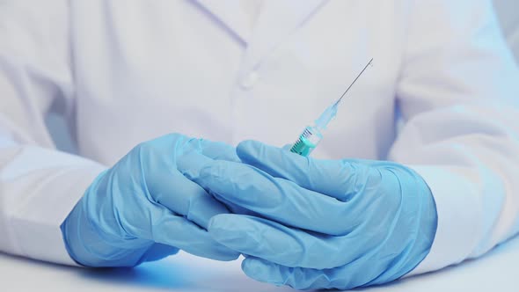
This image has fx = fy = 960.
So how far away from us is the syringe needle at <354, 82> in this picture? The depth is 645 mm.
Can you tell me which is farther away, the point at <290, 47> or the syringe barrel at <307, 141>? The point at <290, 47> is the farther one.
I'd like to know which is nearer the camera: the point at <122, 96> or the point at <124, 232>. the point at <124, 232>
